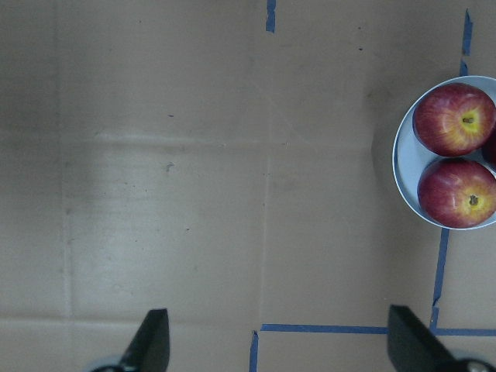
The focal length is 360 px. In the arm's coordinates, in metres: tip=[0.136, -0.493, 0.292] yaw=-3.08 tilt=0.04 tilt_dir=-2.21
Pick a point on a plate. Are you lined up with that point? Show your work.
Plate: at (406, 187)
Going straight down, the gripper lands at: (255, 216)
Error right in the picture: about 0.184 m
Error up in the picture: about 0.033 m
Picture right, in the arm's axes = (cos(yaw), sin(yaw)) = (cos(-3.08), sin(-3.08)) = (-0.998, -0.062)
Picture up, in the arm's axes = (-sin(yaw), cos(yaw)) = (0.062, -0.998)
Move = error right * picture right + error up * picture up = 0.184 * (-0.998, -0.062) + 0.033 * (0.062, -0.998) = (-0.182, -0.044) m
Target = tip + move = (0.136, -0.493) + (-0.182, -0.044) = (-0.046, -0.537) m
Distance to move = sqrt((-0.182)^2 + (-0.044)^2) = 0.187 m
Lined up (within 0.02 m)? 0.187 >= 0.02, so no
